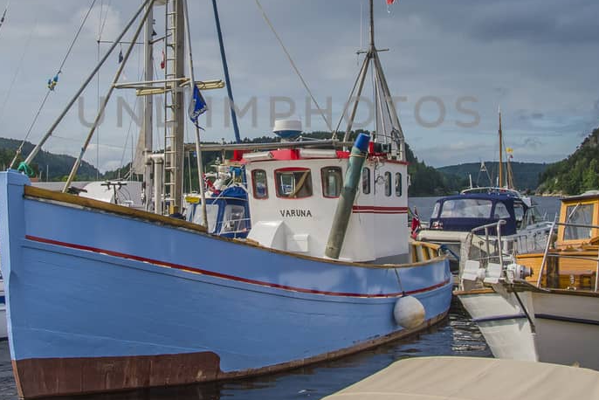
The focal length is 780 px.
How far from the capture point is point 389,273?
1652cm

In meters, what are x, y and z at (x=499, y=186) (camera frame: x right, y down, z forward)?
(15.39, -1.17, 61.11)

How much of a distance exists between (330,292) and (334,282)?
193 mm

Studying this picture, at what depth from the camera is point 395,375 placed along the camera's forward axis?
5336 millimetres

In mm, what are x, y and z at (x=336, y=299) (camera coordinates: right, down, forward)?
(665, 1767, 14546)

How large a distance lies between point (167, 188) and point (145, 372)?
8.88 m

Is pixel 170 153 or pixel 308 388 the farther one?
pixel 170 153

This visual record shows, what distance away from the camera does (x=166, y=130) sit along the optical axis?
14.8m

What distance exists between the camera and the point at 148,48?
16036mm

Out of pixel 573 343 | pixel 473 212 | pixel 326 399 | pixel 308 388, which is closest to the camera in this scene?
pixel 326 399

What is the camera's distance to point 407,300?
17.0m

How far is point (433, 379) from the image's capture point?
5095 millimetres

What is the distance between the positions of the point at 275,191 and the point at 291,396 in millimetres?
5223

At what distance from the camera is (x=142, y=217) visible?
10.9m

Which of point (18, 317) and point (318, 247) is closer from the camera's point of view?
point (18, 317)

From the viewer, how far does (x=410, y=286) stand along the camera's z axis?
58.2 feet

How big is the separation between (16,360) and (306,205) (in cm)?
692

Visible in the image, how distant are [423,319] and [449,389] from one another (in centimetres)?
1351

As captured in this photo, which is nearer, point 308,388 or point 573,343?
point 573,343

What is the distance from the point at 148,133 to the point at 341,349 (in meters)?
7.11

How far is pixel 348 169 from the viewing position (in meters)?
15.3

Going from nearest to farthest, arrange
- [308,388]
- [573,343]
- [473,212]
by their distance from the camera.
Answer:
[573,343], [308,388], [473,212]

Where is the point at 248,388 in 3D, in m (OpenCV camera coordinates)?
(-0.80, 2.87, 12.47)
